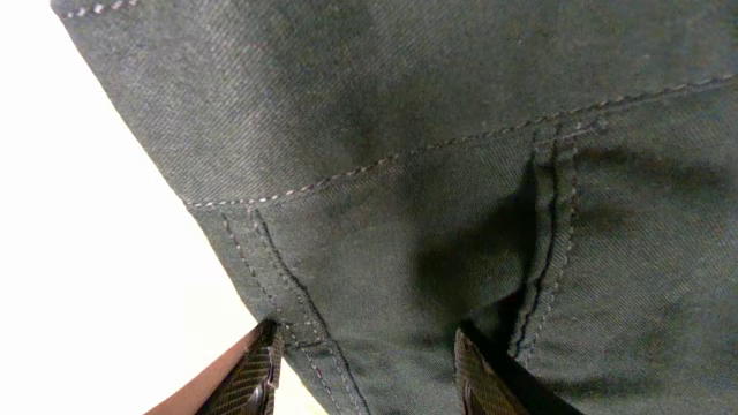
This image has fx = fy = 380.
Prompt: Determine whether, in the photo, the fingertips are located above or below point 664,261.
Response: below

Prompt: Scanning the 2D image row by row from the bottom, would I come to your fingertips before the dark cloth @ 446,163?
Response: yes

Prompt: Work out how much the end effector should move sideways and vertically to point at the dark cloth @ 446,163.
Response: right 17 mm, then up 46 mm

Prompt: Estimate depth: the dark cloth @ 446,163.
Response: 80 mm

